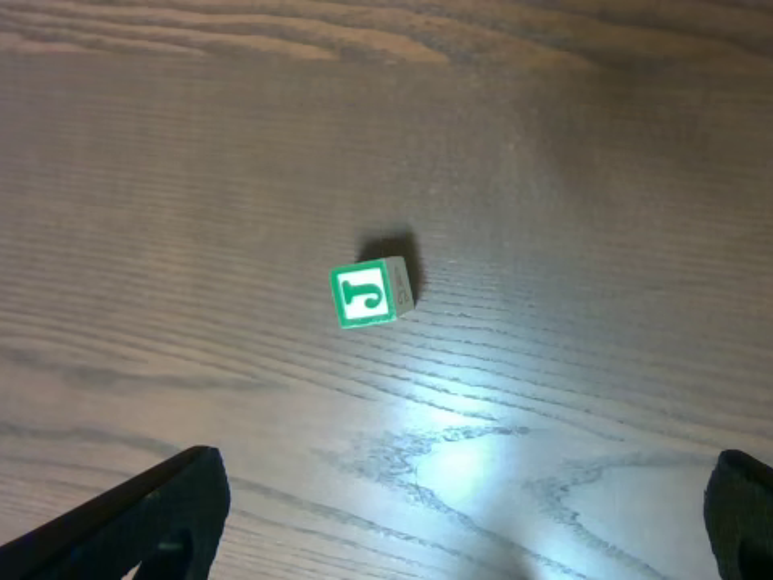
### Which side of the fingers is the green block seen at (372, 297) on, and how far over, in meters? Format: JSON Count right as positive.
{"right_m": -0.041}

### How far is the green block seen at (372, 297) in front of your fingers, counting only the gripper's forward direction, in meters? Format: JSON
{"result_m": 0.150}

